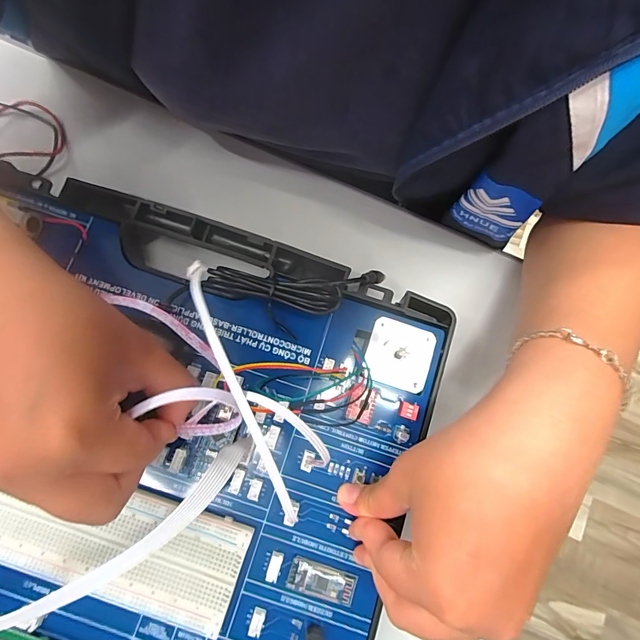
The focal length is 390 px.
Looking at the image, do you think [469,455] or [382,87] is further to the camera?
[382,87]

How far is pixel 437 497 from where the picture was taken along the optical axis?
0.522ft

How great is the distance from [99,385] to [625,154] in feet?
0.872

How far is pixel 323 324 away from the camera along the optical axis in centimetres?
25.5

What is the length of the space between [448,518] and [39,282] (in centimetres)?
18.5

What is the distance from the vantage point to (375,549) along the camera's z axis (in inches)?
7.57

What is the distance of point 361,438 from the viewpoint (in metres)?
0.242

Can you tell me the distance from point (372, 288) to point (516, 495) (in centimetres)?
15.0

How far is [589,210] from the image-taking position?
0.748 ft

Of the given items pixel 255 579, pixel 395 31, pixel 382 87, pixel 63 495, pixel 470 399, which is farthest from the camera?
pixel 470 399

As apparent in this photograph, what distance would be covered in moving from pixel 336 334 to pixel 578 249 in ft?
0.499

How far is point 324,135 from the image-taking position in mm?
236

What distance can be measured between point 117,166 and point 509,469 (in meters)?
0.344

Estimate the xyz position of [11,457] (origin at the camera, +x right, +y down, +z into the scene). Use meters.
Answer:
(-0.106, 0.047, 0.133)

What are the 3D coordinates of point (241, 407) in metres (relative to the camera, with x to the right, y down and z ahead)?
(-0.034, 0.038, 0.168)

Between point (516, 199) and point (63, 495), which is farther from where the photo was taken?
point (516, 199)

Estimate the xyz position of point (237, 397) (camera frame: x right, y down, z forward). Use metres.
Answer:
(-0.036, 0.034, 0.169)

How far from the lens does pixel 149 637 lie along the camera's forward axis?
0.210m

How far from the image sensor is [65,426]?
136 mm

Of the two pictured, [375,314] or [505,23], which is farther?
[375,314]

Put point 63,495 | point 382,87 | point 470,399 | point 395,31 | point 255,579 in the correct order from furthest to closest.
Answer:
point 470,399 → point 255,579 → point 382,87 → point 395,31 → point 63,495

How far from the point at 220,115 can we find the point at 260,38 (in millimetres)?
57

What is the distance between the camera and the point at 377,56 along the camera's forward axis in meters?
0.186
